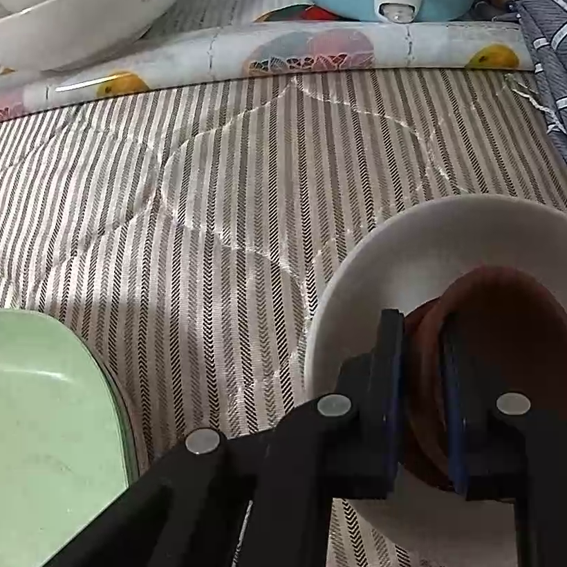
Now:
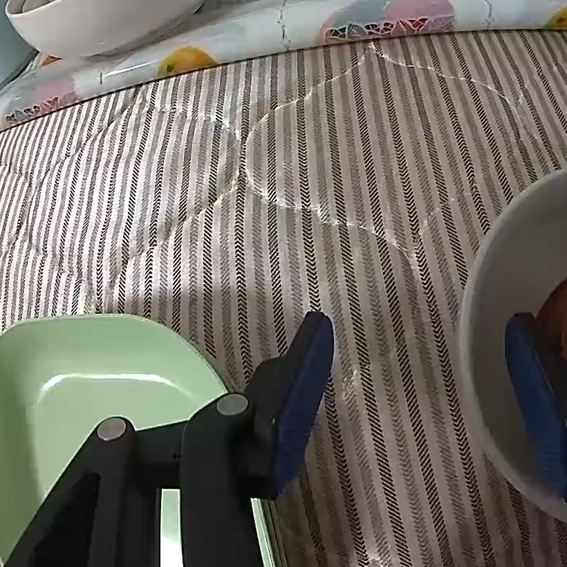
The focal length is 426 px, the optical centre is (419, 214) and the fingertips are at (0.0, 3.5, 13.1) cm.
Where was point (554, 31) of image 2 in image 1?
[477, 70]
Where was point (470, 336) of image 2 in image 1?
[318, 352]
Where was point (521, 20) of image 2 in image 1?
[442, 58]
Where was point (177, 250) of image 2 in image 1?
[93, 262]
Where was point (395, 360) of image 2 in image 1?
[278, 381]
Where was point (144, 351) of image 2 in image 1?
[51, 350]
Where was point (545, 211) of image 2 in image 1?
[416, 235]
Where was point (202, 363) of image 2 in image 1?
[95, 367]
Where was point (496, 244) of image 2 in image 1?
[357, 264]
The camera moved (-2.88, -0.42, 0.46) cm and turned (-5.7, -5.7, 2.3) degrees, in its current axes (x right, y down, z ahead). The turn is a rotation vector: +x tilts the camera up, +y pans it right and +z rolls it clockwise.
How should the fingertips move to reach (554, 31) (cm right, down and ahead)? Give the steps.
Same point in image 1: (477, 70)
Lens distortion: too large to triangulate
Depth ~ 26.4 cm
Right of the camera ~ 9.3 cm
Down from the camera ~ -12.7 cm
Offset = (right, down, depth) - fingertips = (9.3, -12.7, 26.4) - (0.0, 3.5, 13.1) = (9.3, -16.2, 13.3) cm
Between the fingers? no
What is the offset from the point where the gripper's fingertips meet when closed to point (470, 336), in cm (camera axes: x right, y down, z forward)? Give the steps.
Same point in image 1: (318, 352)
Lens distortion: small
Corrected for the turn = (318, 352) rotated by (5.7, 5.7, -2.3) degrees = (368, 307)
Parallax in x = 368 - 470 = -102 px
Pixels from centre = 368 - 419 = -51 px
Depth = (focal length * move right - pixels from centre * move ahead) / parallax = (426 * (-2.88) - (-51) * 0.46) / (-102) = (-1226.88 - (-23.46)) / (-102) = -1203.42 / (-102) = 11.8 cm
Right of the camera = (x - centre x) * depth / focal length = (470 - 419) * 11.8 / 426 = 1.4 cm
Down from the camera = (y - centre y) * depth / focal length = (336 - 214) * 11.8 / 426 = 3.4 cm
Offset = (right, down, depth) - fingertips = (1.4, 3.4, 11.8) - (0.0, 3.5, 13.1) = (1.4, -0.1, -1.3) cm
Between the fingers? yes
